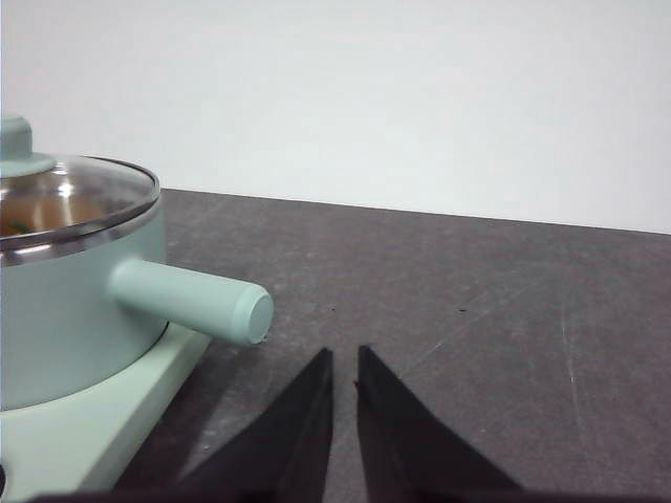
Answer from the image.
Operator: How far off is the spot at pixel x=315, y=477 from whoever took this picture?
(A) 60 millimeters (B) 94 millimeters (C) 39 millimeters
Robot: (B)
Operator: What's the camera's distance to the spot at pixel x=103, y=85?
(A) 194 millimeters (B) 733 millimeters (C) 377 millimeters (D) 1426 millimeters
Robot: (B)
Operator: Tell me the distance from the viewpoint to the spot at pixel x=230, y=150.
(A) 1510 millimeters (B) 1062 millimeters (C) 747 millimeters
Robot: (C)
